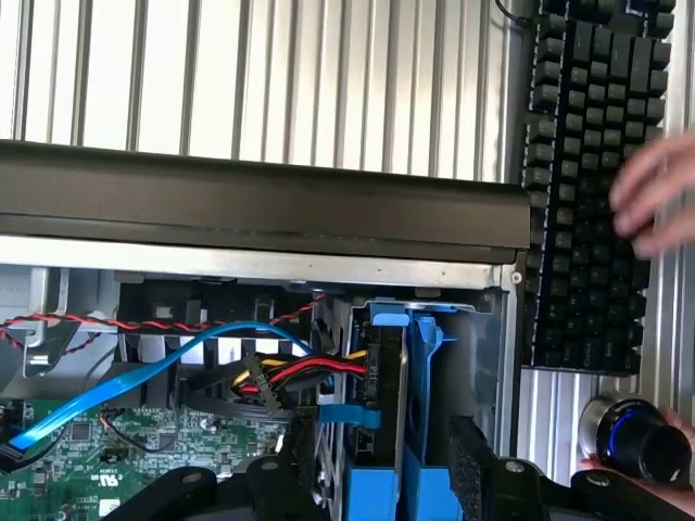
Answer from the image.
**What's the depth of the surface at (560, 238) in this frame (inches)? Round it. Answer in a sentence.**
The depth of the surface at (560, 238) is 13 inches.

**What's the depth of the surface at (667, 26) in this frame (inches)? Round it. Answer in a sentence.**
The depth of the surface at (667, 26) is 14 inches.

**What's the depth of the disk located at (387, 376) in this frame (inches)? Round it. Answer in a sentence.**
The depth of the disk located at (387, 376) is 8 inches.

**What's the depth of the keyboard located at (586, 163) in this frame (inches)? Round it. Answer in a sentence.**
The depth of the keyboard located at (586, 163) is 14 inches.

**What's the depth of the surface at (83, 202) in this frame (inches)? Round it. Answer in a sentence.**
The depth of the surface at (83, 202) is 6 inches.

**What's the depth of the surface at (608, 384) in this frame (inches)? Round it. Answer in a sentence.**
The depth of the surface at (608, 384) is 15 inches.

